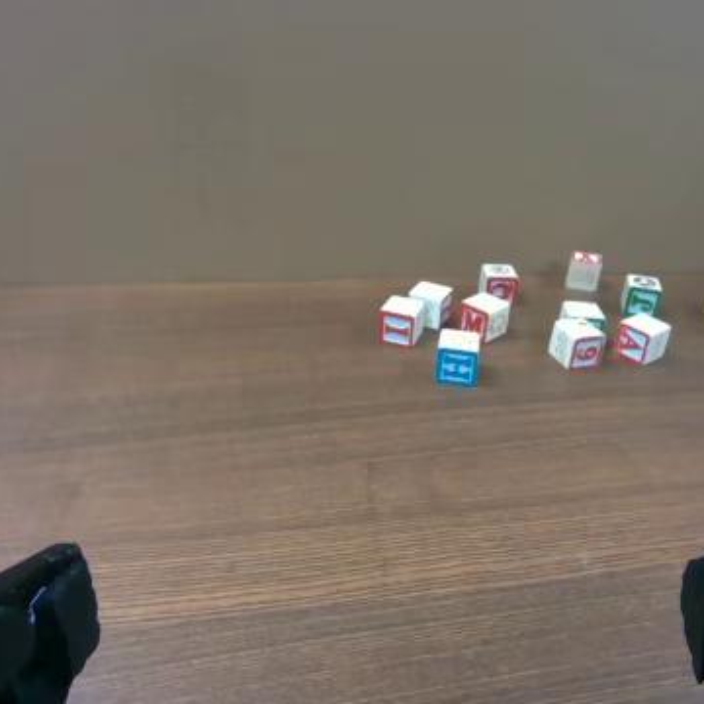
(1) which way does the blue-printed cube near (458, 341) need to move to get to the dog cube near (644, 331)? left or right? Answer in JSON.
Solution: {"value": "right"}
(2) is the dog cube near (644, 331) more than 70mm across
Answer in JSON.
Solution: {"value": false}
